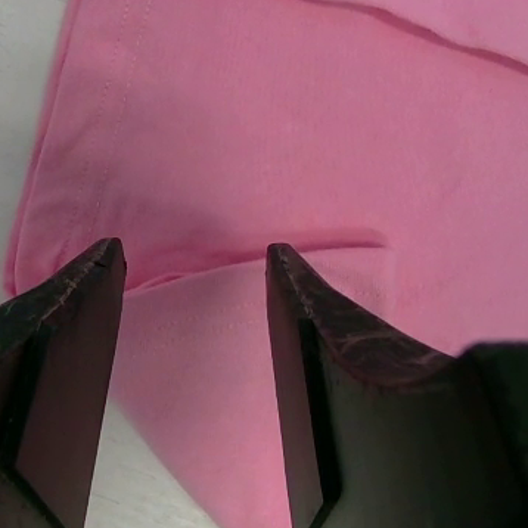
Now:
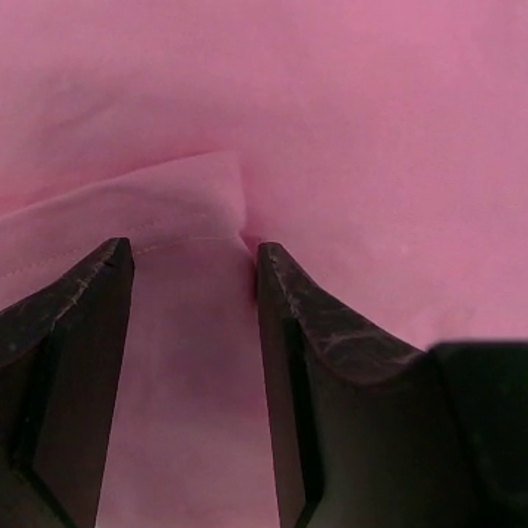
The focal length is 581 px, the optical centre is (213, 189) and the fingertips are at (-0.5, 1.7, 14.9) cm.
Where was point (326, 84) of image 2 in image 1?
[466, 208]
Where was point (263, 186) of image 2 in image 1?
[406, 277]
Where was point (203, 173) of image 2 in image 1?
[370, 267]
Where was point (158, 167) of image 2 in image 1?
[337, 252]
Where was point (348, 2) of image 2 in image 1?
[495, 150]
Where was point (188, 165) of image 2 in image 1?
[358, 258]
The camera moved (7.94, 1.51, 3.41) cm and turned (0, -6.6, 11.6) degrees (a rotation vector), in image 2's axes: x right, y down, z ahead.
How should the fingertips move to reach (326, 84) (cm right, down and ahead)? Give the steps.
Same point in image 1: (466, 208)
Lens distortion: small
With the camera's turn undone = (466, 208) rotated by (0, 6.6, -11.6) degrees = (548, 148)
Parallax in x = 548 - 326 = 222 px
Pixels from centre = 548 - 213 = 335 px
Depth = (focal length × move right - pixels from centre × move ahead) / parallax = (581 × 7.94 - 335 × 3.41) / 222 = (4613.14 - 1142.35) / 222 = 3470.79 / 222 = 15.6 cm
Right of the camera = (x - centre x) × depth / focal length = (326 - 213) × 15.6 / 581 = 3.0 cm
Down from the camera = (y - centre y) × depth / focal length = (84 - 189) × 15.6 / 581 = -2.8 cm
Offset = (right, down, depth) - fingertips = (3.0, -2.8, 15.6) - (-0.5, 1.7, 14.9) = (3.5, -4.5, 0.7) cm
Would closing now pinch that exact spot? no
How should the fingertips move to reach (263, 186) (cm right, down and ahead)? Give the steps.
Same point in image 1: (406, 277)
Lens distortion: small
With the camera's turn undone = (406, 277) rotated by (0, 6.6, -11.6) degrees = (498, 232)
Parallax in x = 498 - 263 = 235 px
Pixels from centre = 498 - 213 = 285 px
Depth = (focal length × move right - pixels from centre × move ahead) / parallax = (581 × 7.94 - 285 × 3.41) / 235 = (4613.14 - 971.85) / 235 = 3641.29 / 235 = 15.5 cm
Right of the camera = (x - centre x) × depth / focal length = (263 - 213) × 15.5 / 581 = 1.3 cm
Down from the camera = (y - centre y) × depth / focal length = (186 - 189) × 15.5 / 581 = -0.1 cm
Offset = (right, down, depth) - fingertips = (1.3, -0.1, 15.5) - (-0.5, 1.7, 14.9) = (1.8, -1.8, 0.6) cm
Would closing now pinch that exact spot? no
